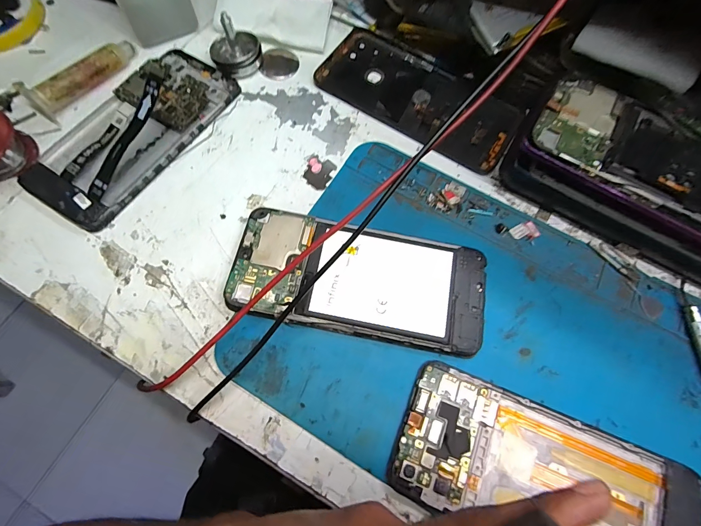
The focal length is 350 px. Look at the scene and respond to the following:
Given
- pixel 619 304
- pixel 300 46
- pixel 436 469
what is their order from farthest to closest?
pixel 300 46
pixel 619 304
pixel 436 469

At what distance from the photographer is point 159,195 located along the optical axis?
0.247m

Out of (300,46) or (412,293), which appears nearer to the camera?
(412,293)

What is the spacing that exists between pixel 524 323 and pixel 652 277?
0.329ft

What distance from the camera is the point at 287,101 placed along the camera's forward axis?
0.283 m

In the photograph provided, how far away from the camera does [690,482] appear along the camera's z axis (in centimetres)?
19.0

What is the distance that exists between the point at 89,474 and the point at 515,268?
1.222 metres

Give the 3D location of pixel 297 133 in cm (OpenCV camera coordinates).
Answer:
(-4.1, -10.1, 27.2)

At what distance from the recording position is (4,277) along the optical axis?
22.3 centimetres

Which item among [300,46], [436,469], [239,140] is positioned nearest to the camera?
[436,469]

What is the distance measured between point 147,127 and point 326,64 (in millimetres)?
149

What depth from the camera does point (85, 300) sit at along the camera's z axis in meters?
0.219

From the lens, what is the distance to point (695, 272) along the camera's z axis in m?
0.233

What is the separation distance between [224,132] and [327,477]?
0.245 metres

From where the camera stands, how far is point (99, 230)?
234mm

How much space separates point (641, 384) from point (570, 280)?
0.241 feet

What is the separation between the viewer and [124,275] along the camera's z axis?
0.226 metres

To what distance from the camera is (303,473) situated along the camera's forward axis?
0.192 m

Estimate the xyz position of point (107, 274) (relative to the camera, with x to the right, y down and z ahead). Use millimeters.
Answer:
(-156, 7, 225)

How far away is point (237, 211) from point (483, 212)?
0.175 meters

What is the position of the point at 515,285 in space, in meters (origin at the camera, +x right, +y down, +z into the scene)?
(0.110, 0.015, 0.234)

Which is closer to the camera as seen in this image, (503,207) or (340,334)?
(340,334)

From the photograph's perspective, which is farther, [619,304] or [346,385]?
[619,304]
